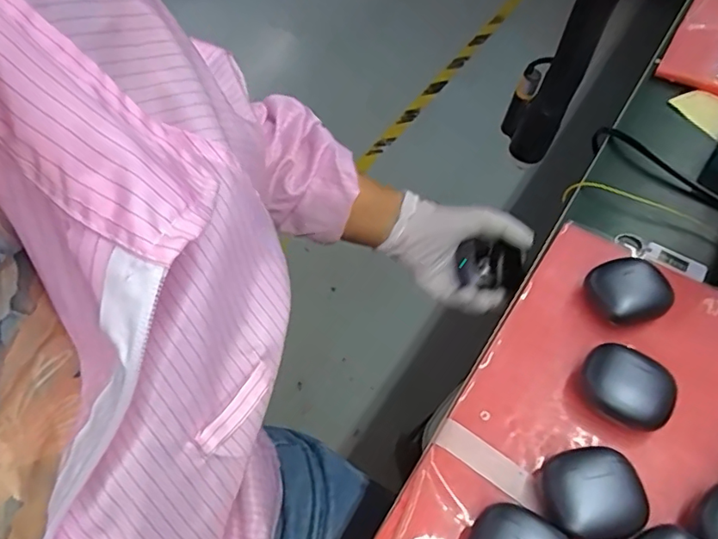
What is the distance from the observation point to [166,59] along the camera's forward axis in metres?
0.225

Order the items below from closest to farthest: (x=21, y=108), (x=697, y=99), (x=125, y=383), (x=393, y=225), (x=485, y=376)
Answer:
(x=21, y=108)
(x=125, y=383)
(x=485, y=376)
(x=393, y=225)
(x=697, y=99)

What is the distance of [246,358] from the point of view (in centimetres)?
25.1

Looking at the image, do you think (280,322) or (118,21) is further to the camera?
(280,322)

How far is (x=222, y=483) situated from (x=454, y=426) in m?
0.171

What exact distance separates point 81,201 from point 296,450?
40.4cm

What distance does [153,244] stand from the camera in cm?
16.7

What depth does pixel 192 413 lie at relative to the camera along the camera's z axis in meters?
0.230

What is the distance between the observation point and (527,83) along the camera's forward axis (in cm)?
50.4

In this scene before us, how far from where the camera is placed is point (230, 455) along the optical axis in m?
0.243

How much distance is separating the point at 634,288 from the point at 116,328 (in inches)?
13.94

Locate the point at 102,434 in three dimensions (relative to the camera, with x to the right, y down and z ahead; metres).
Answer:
(-0.086, 0.055, 0.182)

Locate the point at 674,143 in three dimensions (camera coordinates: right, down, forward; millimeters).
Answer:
(337, -135, 583)

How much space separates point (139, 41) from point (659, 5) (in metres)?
0.763

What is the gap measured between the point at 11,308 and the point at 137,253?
2.42 inches

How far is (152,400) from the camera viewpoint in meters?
0.220

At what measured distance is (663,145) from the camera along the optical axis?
58.9cm

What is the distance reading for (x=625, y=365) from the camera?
35.4 centimetres

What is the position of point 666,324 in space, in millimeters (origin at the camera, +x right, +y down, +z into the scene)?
(223, 40, 395)

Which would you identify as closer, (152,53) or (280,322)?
(152,53)

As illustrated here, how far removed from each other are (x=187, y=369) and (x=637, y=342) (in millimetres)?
314

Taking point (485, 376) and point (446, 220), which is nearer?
point (485, 376)

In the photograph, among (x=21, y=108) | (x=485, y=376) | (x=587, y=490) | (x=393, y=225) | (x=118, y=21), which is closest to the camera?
(x=21, y=108)
